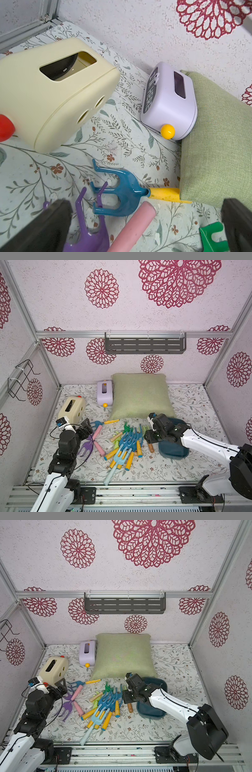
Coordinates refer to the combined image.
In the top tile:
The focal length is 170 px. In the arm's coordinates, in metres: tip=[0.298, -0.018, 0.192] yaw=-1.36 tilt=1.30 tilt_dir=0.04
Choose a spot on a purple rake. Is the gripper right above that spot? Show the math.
Purple rake: at (88, 244)
Spot straight below the gripper: (74, 251)
Gap right in the image ~ 0.017 m
Gap up in the image ~ 0.008 m
Image right, in the arm's axes = (cos(yaw), sin(yaw)) = (cos(-1.36), sin(-1.36)) = (0.209, -0.978)
Image up, in the arm's axes = (-sin(yaw), cos(yaw)) = (0.978, 0.209)
Move = gap right * image right + gap up * image up = 0.017 * (0.209, -0.978) + 0.008 * (0.978, 0.209) = (0.011, -0.015) m
New position = tip + move = (0.298, -0.018) + (0.011, -0.015) = (0.309, -0.033) m
Length of the move = sqrt(0.011**2 + (-0.015)**2) = 0.019 m
Lined up (within 0.02 m)? 0.019 < 0.02, so yes
